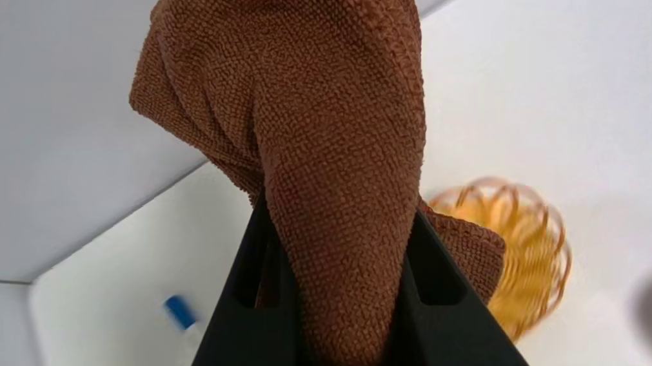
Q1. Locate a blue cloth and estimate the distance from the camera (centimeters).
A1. This image doesn't seem to have a blue cloth in it.

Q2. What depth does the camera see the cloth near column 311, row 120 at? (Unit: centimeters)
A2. The camera is 8.1 centimetres from the cloth near column 311, row 120.

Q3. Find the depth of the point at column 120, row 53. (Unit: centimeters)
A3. It's about 30.4 centimetres away.

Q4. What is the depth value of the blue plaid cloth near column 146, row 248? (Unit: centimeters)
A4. The camera can't see the blue plaid cloth from here.

